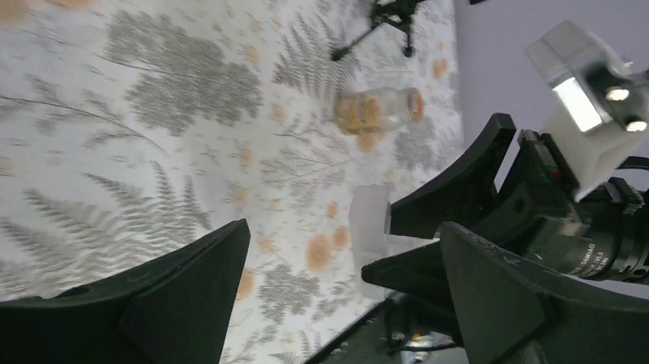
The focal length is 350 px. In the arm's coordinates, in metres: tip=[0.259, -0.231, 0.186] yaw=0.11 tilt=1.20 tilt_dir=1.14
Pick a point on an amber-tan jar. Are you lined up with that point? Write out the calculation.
Amber-tan jar: at (377, 111)
Going straight down, the gripper lands at: (150, 216)
Gap right in the image ≈ 0.210 m
Gap up in the image ≈ 0.114 m
Image right, in the arm's axes = (cos(yaw), sin(yaw)) = (cos(0.11), sin(0.11)) = (0.994, 0.110)
Image up, in the arm's axes = (-sin(yaw), cos(yaw)) = (-0.110, 0.994)
Move = gap right × image right + gap up × image up = 0.210 × (0.994, 0.110) + 0.114 × (-0.110, 0.994) = (0.196, 0.136) m
New position = tip + move = (0.259, -0.231) + (0.196, 0.136) = (0.455, -0.095) m
Length of the move = √(0.196² + 0.136²) = 0.239 m
Lined up (within 0.02 m)? 0.239 ≥ 0.02, so no
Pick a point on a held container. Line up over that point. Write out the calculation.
Held container: at (369, 230)
Going straight down, the gripper lands at: (150, 216)
Gap right in the image ≈ 0.064 m
Gap up in the image ≈ -0.005 m
Image right, in the arm's axes = (cos(yaw), sin(yaw)) = (cos(0.11), sin(0.11)) = (0.994, 0.110)
Image up, in the arm's axes = (-sin(yaw), cos(yaw)) = (-0.110, 0.994)
Move = gap right × image right + gap up × image up = 0.064 × (0.994, 0.110) + (-0.005) × (-0.110, 0.994) = (0.064, 0.002) m
New position = tip + move = (0.259, -0.231) + (0.064, 0.002) = (0.323, -0.229) m
Length of the move = √(0.064² + 0.002²) = 0.064 m
Lined up already (within 0.02 m)? 0.064 ≥ 0.02, so no
